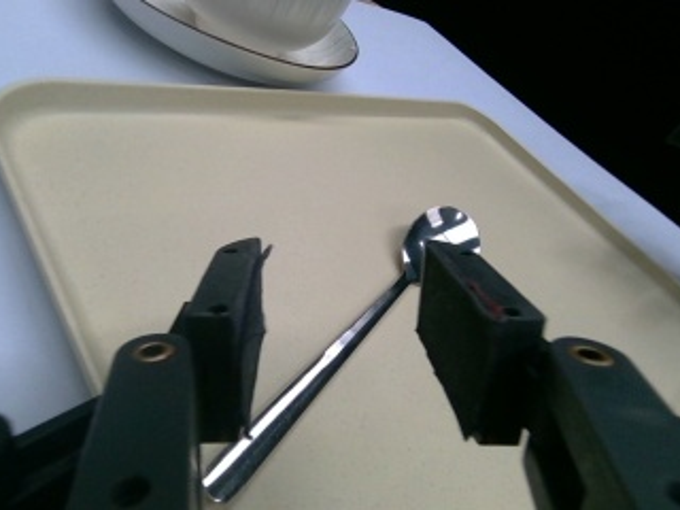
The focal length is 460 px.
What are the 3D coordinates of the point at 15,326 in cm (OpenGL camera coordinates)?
(-9.2, -2.0, -12.3)

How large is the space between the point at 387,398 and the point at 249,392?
98mm

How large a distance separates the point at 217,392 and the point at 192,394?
0.015 meters

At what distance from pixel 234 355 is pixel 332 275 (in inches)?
5.07

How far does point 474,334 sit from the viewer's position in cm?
8.0

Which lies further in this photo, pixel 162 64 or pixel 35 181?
pixel 162 64

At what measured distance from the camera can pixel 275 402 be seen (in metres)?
0.146

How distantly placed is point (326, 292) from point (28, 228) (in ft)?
0.360

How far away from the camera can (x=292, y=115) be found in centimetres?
27.3

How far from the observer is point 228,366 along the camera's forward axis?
73mm

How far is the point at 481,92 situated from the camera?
20.77 inches

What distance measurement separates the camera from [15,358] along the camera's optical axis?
0.387ft

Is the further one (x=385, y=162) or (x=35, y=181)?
(x=385, y=162)

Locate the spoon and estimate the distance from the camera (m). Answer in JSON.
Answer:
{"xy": [347, 341], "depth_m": 0.179}

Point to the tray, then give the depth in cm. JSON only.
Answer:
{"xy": [113, 168], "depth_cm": 17.9}

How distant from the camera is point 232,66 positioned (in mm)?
255

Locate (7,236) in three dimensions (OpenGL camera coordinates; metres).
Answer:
(-0.108, 0.006, -0.140)

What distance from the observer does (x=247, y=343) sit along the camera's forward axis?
7.9 cm

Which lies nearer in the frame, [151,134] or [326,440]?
[326,440]
